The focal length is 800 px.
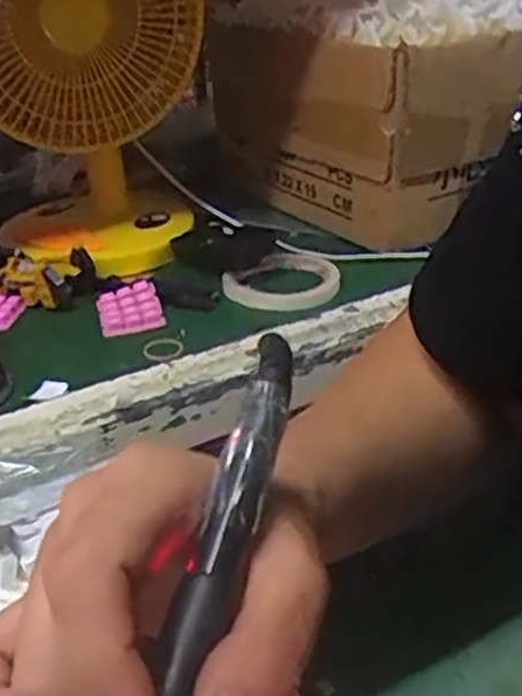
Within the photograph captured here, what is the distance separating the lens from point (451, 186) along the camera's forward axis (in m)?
0.734

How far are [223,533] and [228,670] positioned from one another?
0.121ft

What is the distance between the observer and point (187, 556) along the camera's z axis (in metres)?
0.220

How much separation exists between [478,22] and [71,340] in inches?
17.26

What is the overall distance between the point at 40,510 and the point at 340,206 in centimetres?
43.4

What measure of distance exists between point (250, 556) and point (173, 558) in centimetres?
2.1

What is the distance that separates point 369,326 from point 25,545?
298 mm

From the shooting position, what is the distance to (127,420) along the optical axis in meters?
0.516

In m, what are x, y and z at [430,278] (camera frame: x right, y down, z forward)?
(0.082, -0.034, 0.394)

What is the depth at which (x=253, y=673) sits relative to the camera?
0.642 feet

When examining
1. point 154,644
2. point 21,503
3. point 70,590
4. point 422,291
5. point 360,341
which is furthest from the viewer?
point 360,341

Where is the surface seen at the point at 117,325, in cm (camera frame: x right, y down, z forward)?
(-11.4, -1.8, 63.4)

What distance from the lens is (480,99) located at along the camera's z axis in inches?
28.00

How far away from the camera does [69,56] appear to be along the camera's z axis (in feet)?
2.178

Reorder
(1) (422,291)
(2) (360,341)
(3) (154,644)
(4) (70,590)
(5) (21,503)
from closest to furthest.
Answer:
(4) (70,590) < (3) (154,644) < (1) (422,291) < (5) (21,503) < (2) (360,341)

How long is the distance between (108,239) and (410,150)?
0.927 ft

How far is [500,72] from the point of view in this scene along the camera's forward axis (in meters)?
0.710

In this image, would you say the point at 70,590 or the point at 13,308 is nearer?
the point at 70,590

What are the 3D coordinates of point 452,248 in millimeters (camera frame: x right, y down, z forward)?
(92, -48, 393)

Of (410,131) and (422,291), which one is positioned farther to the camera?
(410,131)

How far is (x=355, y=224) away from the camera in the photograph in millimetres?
752

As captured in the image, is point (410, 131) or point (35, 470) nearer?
point (35, 470)

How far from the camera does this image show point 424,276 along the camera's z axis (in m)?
0.396
